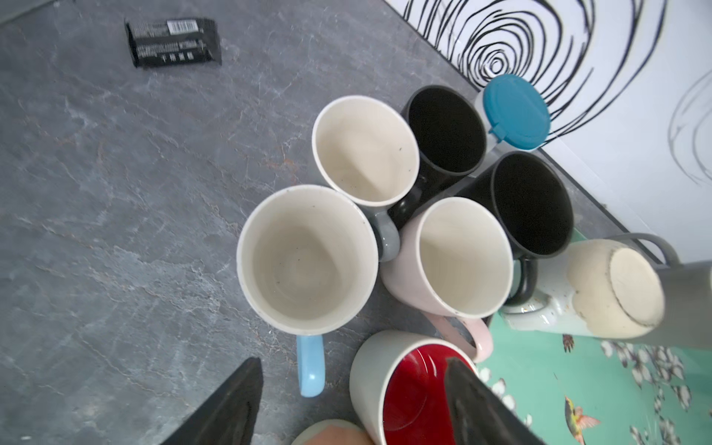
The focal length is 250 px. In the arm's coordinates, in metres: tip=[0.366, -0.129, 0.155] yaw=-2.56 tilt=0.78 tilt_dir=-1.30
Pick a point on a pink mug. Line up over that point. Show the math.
Pink mug: at (463, 258)
Spot straight below the gripper: (323, 345)
Error right in the picture ≈ 0.122 m
Error up in the picture ≈ 0.055 m
Picture right, in the arm's axes = (cos(yaw), sin(yaw)) = (cos(-2.56), sin(-2.56)) = (-0.836, -0.549)
Picture up, in the arm's axes = (-sin(yaw), cos(yaw)) = (0.549, -0.836)
Move = error right × picture right + error up × picture up = 0.122 × (-0.836, -0.549) + 0.055 × (0.549, -0.836) = (-0.072, -0.113) m
Goal = tip + move = (0.366, -0.129) + (-0.072, -0.113) = (0.294, -0.242) m
Length of the move = √((-0.072)² + (-0.113)²) = 0.134 m
Already lined up (within 0.02 m)? 0.134 ≥ 0.02, so no
